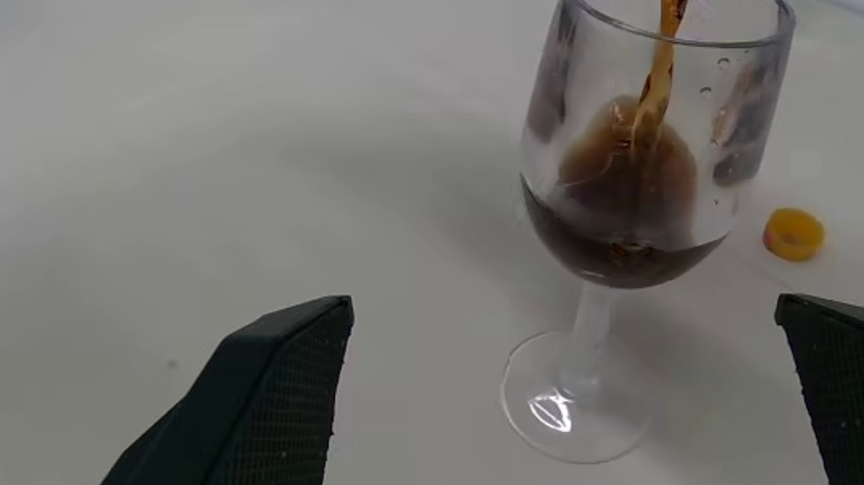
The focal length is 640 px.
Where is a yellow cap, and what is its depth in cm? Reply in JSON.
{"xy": [792, 234], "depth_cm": 34.8}
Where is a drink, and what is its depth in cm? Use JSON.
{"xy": [661, 47], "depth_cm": 14.4}
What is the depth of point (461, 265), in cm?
32.7
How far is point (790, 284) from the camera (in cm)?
33.1
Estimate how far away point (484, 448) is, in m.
0.256
